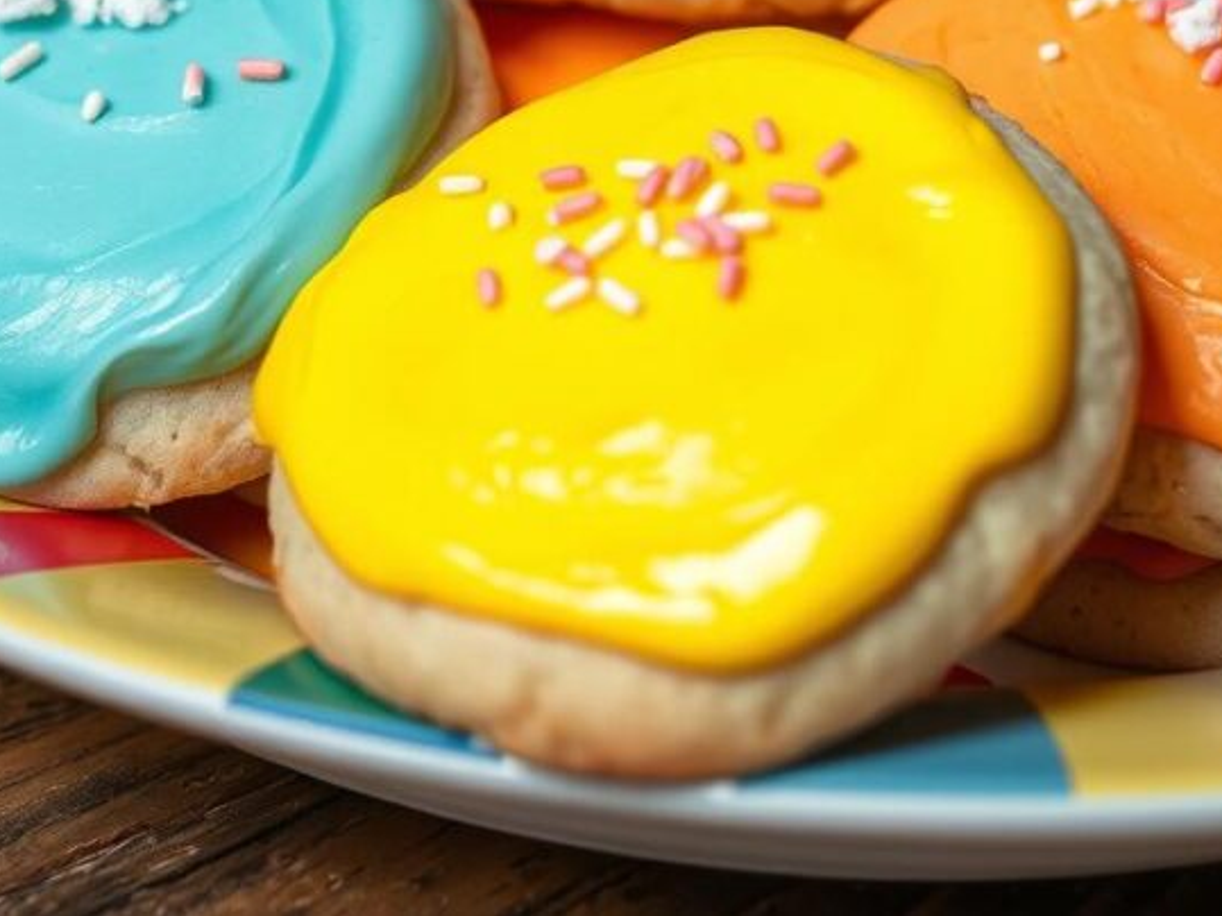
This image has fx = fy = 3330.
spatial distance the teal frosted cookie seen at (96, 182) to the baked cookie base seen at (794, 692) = 0.094 metres.
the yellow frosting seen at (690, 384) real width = 0.067 metres.
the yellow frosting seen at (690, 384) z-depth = 0.274 metres.
